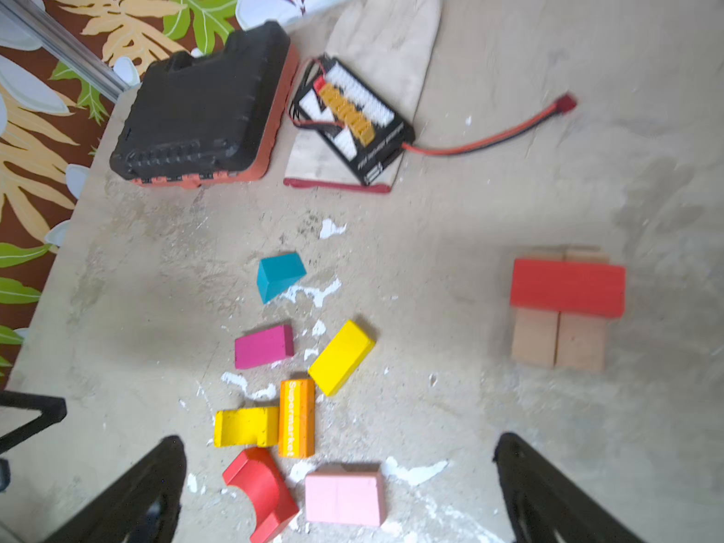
1. If a marble started at the red block at (568,288) and rolled straight toward the left edge of the photo, would it cross the photo's centre line?
(A) yes
(B) no
(A)
2. To nest the pink block at (344,499) onto the red block at (568,288), which horizontal direction must the pink block at (344,499) move as the camera sees it: left or right?
(A) left
(B) right
(B)
3. Viewed upside down, would the pink block at (344,499) look lower in the photo than the red block at (568,288)?
(A) no
(B) yes
(A)
